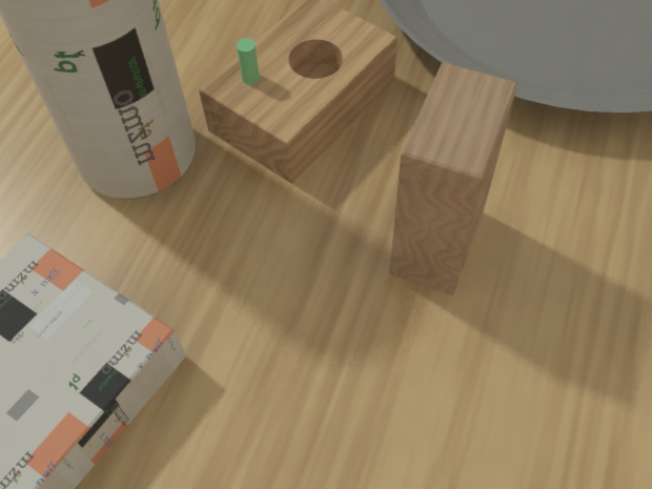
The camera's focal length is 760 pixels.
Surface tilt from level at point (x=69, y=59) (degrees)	90
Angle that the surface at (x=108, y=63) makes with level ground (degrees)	90
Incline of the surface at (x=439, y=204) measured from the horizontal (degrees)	90
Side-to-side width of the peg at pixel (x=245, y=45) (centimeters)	0.8
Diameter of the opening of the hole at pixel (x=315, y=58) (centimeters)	2.4
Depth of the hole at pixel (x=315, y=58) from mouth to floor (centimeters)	1.5
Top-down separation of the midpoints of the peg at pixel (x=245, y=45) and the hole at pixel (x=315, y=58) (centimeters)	3.1
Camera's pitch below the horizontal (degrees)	58
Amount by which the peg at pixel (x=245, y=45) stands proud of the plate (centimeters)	1.9
